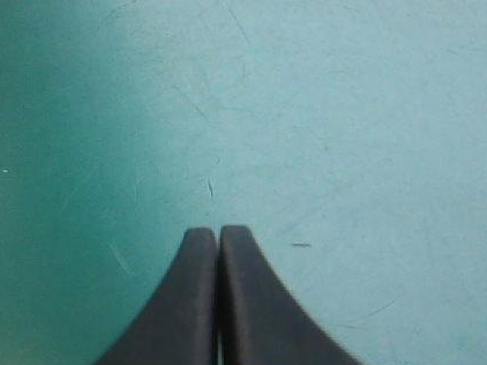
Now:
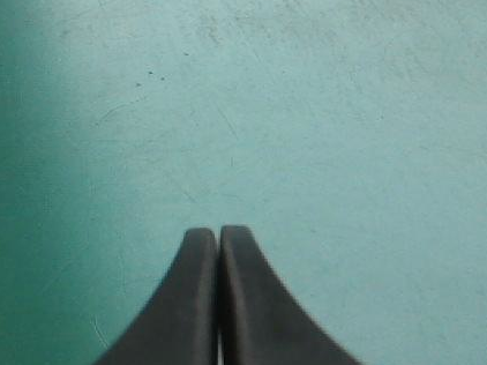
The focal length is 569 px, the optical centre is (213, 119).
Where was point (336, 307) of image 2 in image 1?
[347, 228]
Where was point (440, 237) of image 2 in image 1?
[458, 153]
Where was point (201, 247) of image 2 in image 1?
on the gripper
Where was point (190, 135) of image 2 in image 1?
[199, 40]
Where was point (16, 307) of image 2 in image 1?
[35, 229]
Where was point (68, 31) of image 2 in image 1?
out of view
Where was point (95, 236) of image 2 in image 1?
[105, 155]
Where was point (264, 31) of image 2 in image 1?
out of view
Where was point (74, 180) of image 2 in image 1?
[79, 94]
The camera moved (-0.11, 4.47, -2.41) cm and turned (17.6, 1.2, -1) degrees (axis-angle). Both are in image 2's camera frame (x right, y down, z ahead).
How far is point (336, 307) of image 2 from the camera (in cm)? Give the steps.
Same point in image 1: (347, 228)
Lens distortion: small
With the camera's turn undone = (347, 228) rotated by (-17.6, -1.2, 1) degrees = (346, 429)
Parallax in y = 429 - 307 = 122 px
Pixels from centre = 429 - 119 = 310 px
Depth = (focal length · move down - pixels from centre · move ahead) / parallax = (569 · 4.47 - 310 · (-2.41)) / 122 = (2543.43 - (-747.1)) / 122 = 3290.53 / 122 = 27.0 cm
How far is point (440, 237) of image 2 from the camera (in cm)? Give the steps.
Same point in image 1: (458, 153)
Lens distortion: small
With the camera's turn undone = (458, 153) rotated by (-17.6, -1.2, 1) degrees = (458, 341)
Parallax in y = 341 - 237 = 104 px
Pixels from centre = 341 - 119 = 222 px
Depth = (focal length · move down - pixels from centre · move ahead) / parallax = (569 · 4.47 - 222 · (-2.41)) / 104 = (2543.43 - (-535.02)) / 104 = 3078.45 / 104 = 29.6 cm
